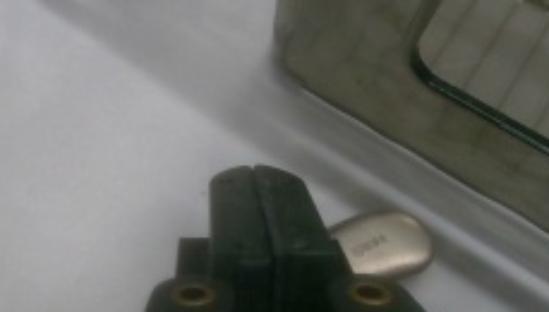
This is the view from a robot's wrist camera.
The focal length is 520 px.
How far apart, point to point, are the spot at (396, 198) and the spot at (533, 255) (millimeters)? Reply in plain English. The distance is about 35 millimeters.
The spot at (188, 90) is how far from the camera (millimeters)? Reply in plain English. 146 millimeters.
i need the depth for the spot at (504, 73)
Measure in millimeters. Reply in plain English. The camera is 150 millimeters from the spot at (504, 73).
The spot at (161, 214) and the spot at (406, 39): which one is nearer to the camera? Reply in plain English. That would be the spot at (406, 39).
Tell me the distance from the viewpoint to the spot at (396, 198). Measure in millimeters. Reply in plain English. Roughly 139 millimeters from the viewpoint.
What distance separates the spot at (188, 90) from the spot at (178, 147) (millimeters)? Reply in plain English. Close to 18 millimeters.
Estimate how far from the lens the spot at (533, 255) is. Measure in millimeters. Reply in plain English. I'd say 137 millimeters.
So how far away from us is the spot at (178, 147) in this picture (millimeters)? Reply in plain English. Estimated at 139 millimeters.
